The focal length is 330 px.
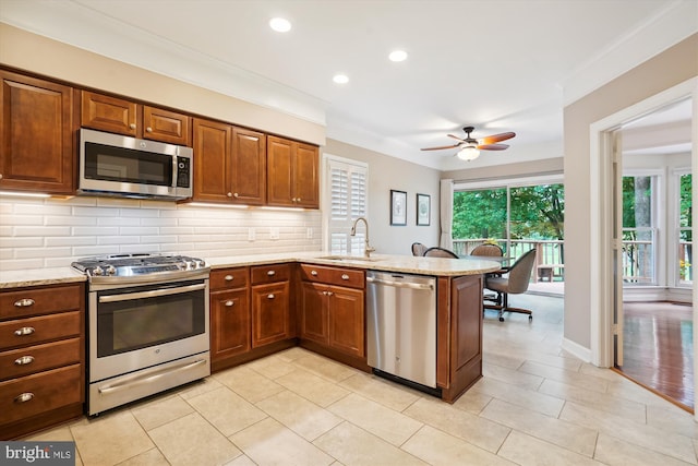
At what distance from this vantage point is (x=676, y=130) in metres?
4.73

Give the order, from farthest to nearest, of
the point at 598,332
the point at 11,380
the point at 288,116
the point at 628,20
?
the point at 288,116 > the point at 598,332 > the point at 628,20 > the point at 11,380

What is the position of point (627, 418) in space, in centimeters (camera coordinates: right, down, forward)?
(173, 115, 206)

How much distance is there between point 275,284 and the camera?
3117 mm

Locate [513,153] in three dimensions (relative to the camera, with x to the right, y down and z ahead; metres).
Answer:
(3.03, -1.47, 6.14)

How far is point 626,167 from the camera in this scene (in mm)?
5676

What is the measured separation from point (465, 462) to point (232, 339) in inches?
76.2

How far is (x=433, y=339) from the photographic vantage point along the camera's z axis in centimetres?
232

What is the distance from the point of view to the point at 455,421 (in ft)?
6.70

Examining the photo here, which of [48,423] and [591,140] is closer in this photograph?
[48,423]

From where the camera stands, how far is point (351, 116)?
4504 millimetres

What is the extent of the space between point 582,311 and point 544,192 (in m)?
3.84

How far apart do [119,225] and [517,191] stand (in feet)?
20.9

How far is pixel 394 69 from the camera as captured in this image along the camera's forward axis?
3145 millimetres

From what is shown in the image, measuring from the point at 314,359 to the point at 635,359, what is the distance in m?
2.94

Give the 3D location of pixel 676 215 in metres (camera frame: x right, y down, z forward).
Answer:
(5.40, -0.29, 5.48)

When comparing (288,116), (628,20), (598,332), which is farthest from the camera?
(288,116)

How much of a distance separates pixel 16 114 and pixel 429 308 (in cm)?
294

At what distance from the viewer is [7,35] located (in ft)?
6.73

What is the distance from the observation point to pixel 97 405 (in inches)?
80.8

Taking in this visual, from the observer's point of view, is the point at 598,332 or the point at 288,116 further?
the point at 288,116

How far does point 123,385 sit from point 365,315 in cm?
172
